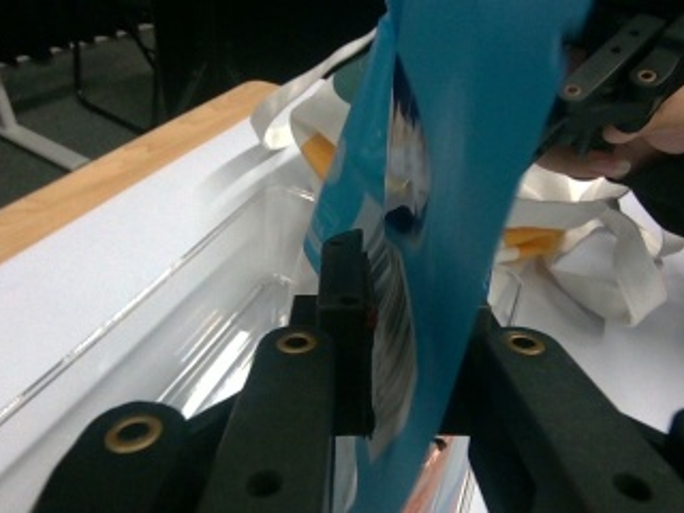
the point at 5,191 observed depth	1.34 metres
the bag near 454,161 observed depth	0.07 metres
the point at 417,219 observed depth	0.08 metres
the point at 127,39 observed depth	2.31 metres
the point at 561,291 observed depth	0.36 metres
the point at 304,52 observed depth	1.48 metres
